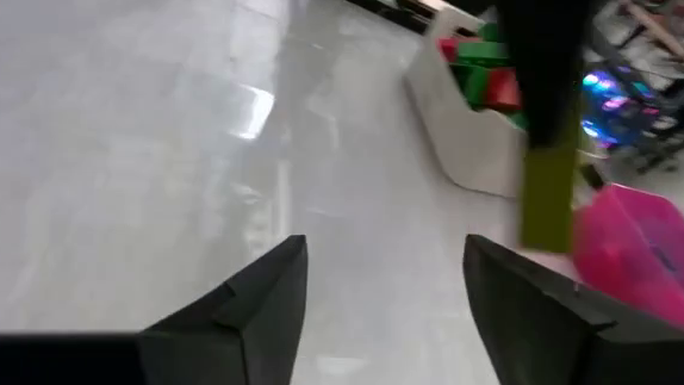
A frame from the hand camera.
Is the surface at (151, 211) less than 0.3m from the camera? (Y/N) Y
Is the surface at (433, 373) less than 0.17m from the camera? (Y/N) N
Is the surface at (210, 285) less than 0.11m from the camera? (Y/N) N
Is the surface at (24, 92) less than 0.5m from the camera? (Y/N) Y
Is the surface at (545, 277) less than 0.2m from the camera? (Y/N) Y
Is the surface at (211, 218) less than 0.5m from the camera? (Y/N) Y
